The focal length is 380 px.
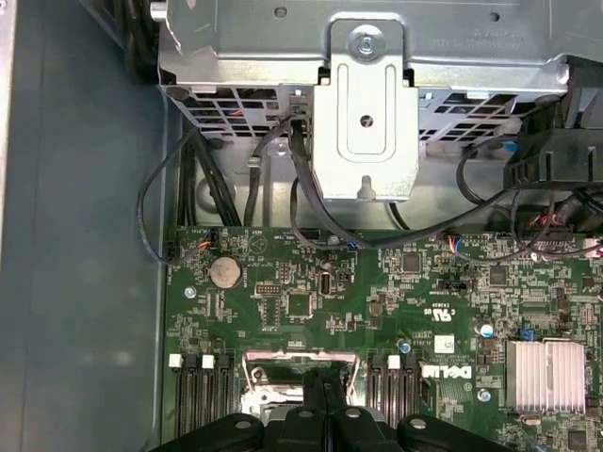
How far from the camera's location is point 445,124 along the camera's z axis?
0.743ft

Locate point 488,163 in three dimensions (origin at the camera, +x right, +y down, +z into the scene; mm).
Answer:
(136, -49, 268)

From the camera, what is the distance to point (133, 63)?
7.27 inches

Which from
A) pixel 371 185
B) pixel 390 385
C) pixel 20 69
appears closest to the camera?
pixel 20 69

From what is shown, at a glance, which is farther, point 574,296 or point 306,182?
point 574,296

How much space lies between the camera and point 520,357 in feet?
0.778

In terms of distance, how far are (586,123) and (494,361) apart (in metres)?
0.154

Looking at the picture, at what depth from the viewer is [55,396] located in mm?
142

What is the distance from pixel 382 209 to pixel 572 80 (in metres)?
0.128

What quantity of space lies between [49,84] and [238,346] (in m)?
0.179

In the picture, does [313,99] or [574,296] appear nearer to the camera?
[313,99]

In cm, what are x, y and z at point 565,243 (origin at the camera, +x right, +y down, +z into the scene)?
(17.9, 0.8, 24.9)

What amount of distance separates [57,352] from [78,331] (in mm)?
15

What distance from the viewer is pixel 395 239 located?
0.240 meters

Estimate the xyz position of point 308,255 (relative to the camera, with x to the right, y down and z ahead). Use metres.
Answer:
(0.005, 0.016, 0.250)

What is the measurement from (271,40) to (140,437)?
0.231 meters

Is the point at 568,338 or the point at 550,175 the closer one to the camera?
the point at 550,175

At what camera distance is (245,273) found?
25.0 centimetres

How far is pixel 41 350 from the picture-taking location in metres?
0.134

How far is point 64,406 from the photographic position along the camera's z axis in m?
0.148

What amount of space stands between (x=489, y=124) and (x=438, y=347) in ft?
0.475

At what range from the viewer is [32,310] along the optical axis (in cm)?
12.9

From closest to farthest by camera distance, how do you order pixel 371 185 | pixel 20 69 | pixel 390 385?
pixel 20 69 < pixel 371 185 < pixel 390 385
